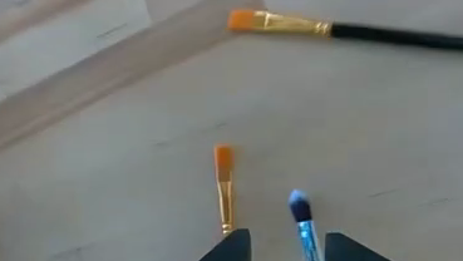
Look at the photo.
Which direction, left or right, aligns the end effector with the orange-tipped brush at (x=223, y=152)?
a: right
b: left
b
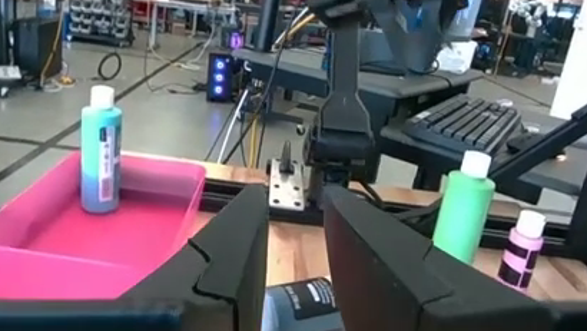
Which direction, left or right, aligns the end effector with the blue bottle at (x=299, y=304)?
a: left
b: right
b
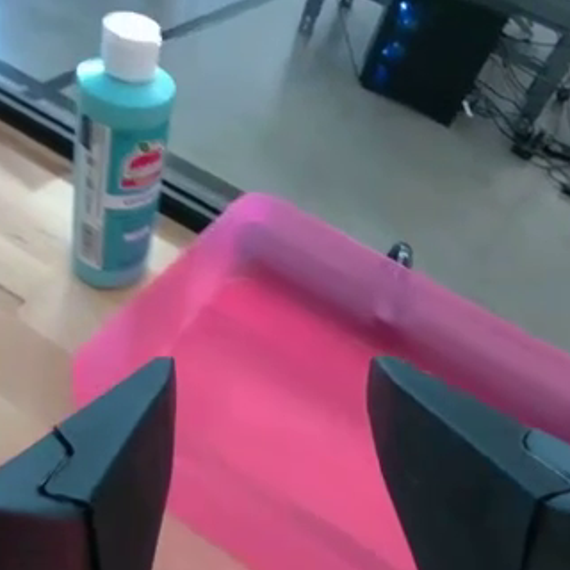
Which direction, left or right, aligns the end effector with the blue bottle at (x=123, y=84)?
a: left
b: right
a
